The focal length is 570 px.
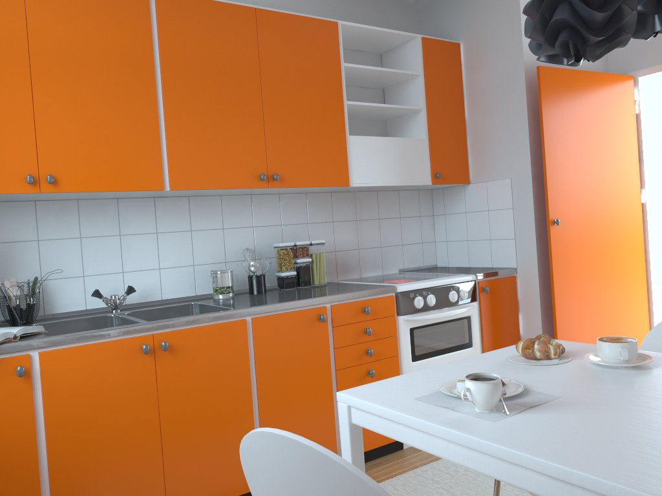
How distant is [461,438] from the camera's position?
1.08 metres

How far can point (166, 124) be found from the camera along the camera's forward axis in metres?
2.64

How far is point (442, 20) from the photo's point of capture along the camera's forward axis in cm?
387

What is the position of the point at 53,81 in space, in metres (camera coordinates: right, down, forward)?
(-1.08, -0.67, 2.38)

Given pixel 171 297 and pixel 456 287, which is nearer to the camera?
pixel 171 297

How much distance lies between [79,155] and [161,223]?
0.65 metres

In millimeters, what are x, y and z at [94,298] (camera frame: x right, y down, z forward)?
(-1065, 278, 2786)

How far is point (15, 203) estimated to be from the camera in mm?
2607

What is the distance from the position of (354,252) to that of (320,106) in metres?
1.01

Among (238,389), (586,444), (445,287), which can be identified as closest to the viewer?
(586,444)

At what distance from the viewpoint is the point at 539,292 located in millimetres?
3390

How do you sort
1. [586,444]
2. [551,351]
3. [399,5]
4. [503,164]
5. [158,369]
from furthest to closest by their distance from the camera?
[399,5]
[503,164]
[158,369]
[551,351]
[586,444]

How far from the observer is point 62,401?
81.7 inches

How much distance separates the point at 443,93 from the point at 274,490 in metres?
3.13

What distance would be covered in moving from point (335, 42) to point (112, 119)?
4.37 feet

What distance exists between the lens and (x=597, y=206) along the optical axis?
137 inches

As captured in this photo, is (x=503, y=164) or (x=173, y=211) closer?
(x=173, y=211)

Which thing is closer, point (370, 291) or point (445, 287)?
point (370, 291)

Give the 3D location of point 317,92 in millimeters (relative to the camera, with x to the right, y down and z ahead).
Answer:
(21, -809, 3107)

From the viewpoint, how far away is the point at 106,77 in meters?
2.49

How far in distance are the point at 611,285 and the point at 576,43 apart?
305 centimetres

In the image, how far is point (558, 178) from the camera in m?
3.33

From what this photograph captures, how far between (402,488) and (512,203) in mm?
1835
